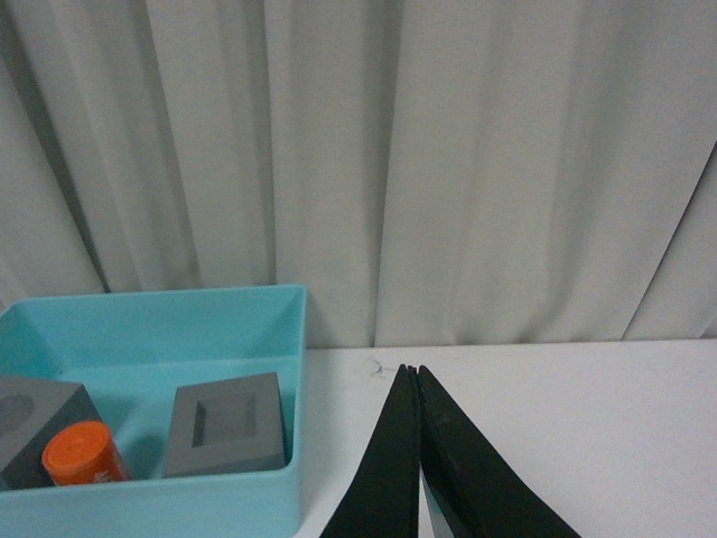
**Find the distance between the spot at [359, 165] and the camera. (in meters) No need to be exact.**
0.43

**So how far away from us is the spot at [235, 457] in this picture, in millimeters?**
335

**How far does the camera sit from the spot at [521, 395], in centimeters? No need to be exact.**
50

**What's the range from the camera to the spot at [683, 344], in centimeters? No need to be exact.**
57

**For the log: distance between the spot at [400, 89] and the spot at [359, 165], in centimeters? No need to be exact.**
8

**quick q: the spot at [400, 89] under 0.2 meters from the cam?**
No

